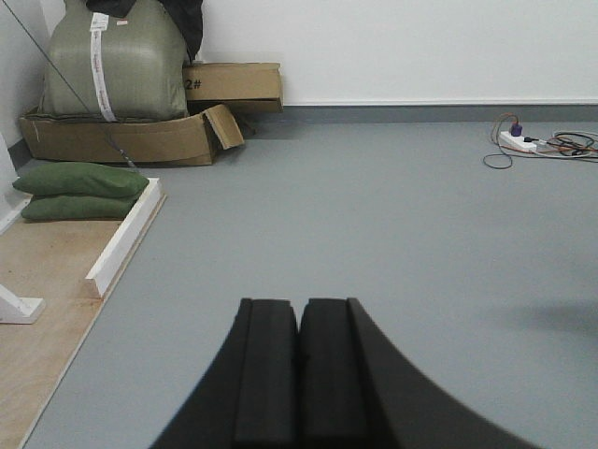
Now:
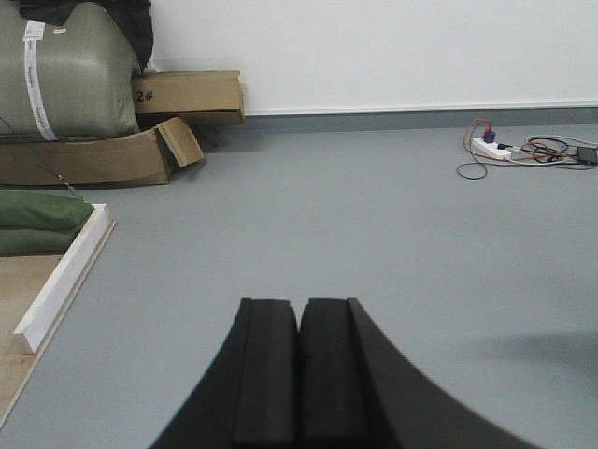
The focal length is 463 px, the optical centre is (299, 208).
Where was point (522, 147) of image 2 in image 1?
[548, 141]
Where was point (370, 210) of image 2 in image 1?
[398, 193]
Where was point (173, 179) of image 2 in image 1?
[216, 160]
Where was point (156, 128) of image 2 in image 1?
[203, 113]
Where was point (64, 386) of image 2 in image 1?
[127, 325]
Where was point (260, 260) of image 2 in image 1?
[296, 232]
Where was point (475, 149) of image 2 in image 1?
[501, 141]
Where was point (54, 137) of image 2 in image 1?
[114, 118]
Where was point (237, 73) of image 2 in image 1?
[278, 65]
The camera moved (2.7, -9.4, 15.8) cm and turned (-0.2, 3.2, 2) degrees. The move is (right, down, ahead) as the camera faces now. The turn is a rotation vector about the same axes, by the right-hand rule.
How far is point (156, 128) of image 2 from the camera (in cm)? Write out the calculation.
In image 1: (203, 113)
Lens distortion: small
Without the rotation = (203, 113) rotated by (0.2, -3.2, -2) degrees = (172, 114)
Shift in x = 172 − 156 = 16 px
Pixels from centre = 172 − 299 = -127 px
Depth = (focal length × move right − pixels from centre × move ahead) / shift = (463 × 2.7 − (-127) × 15.8) / 16 = (1250.1 − (-2006.6)) / 16 = 3256.7 / 16 = 203.5 cm
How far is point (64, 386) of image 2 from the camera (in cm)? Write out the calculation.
In image 1: (127, 325)
Lens distortion: small
Without the rotation = (127, 325) rotated by (0.2, -3.2, -2) degrees = (101, 332)
Shift in y = 332 − 386 = -54 px
Pixels from centre = 332 − 208 = 124 px
Depth = (focal length × move down − pixels from centre × move ahead) / shift = (463 × (-9.4) − 124 × 15.8) / (-54) = (-4352.2 − 1959.2) / (-54) = -6311.4 / (-54) = 116.9 cm
